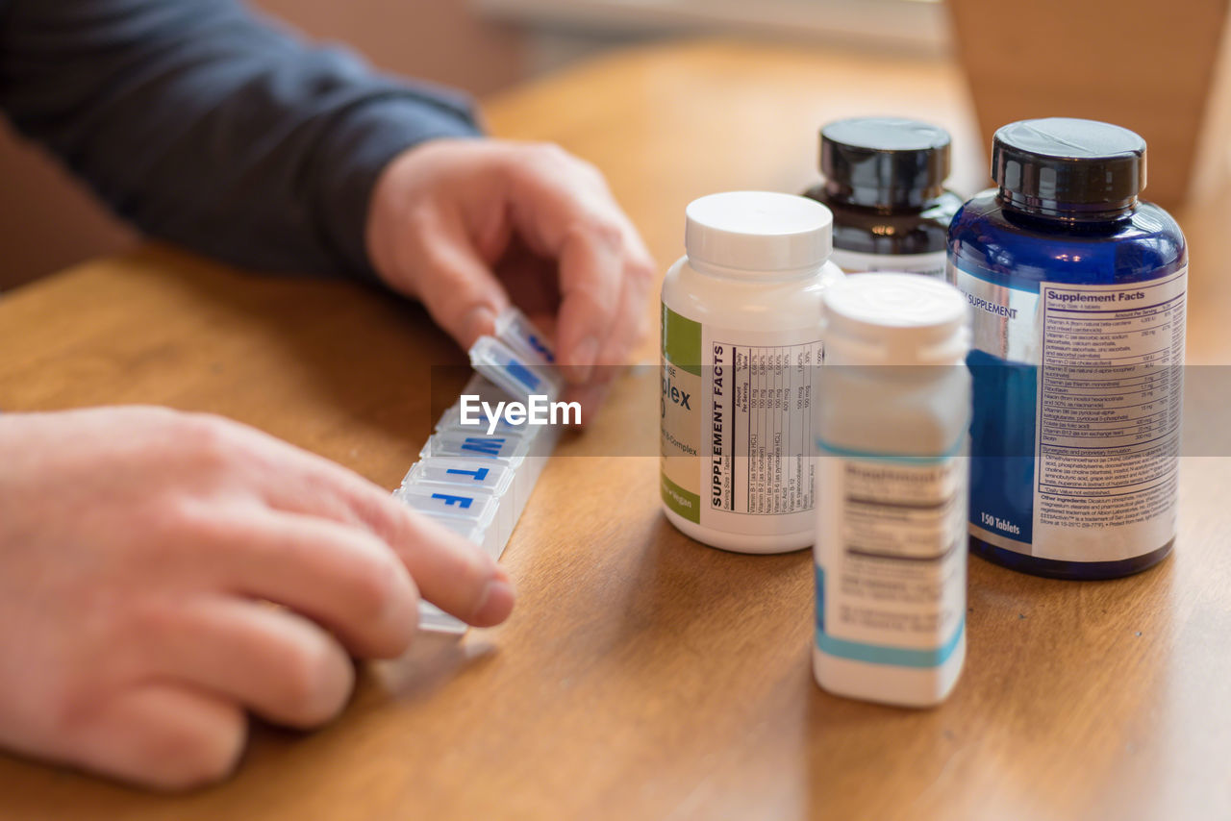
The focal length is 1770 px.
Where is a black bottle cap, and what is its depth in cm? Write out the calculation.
Position in the image: (1068, 166)
Edge pixels: (992, 161), (1145, 172)
Size in the image = sqrt((1145 - 992)**2 + (172 - 161)**2) = 153 px
Real size ~ 4.2 cm
Distance from the camera = focal length * real size / size in the image = 1770 * 4.2 / 153 = 48.6 cm
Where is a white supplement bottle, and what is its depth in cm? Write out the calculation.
Position in the image: (891, 491)
Edge pixels: (887, 702), (897, 273)
Size in the image = sqrt((897 - 887)**2 + (702 - 273)**2) = 429 px
Real size ~ 10.9 cm
Distance from the camera = focal length * real size / size in the image = 1770 * 10.9 / 429 = 45.0 cm
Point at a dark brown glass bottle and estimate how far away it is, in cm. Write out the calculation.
Position in the image: (887, 194)
Edge pixels: (866, 117), (908, 272)
Size in the image = sqrt((908 - 866)**2 + (272 - 117)**2) = 161 px
Real size ~ 5.1 cm
Distance from the camera = focal length * real size / size in the image = 1770 * 5.1 / 161 = 56.1 cm
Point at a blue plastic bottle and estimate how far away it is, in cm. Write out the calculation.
Position in the image: (1073, 355)
Edge pixels: (1059, 118), (1077, 576)
Size in the image = sqrt((1077 - 1059)**2 + (576 - 118)**2) = 458 px
Real size ~ 12.9 cm
Distance from the camera = focal length * real size / size in the image = 1770 * 12.9 / 458 = 49.9 cm
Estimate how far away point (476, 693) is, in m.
0.482
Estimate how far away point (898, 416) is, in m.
0.442
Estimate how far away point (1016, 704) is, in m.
0.476
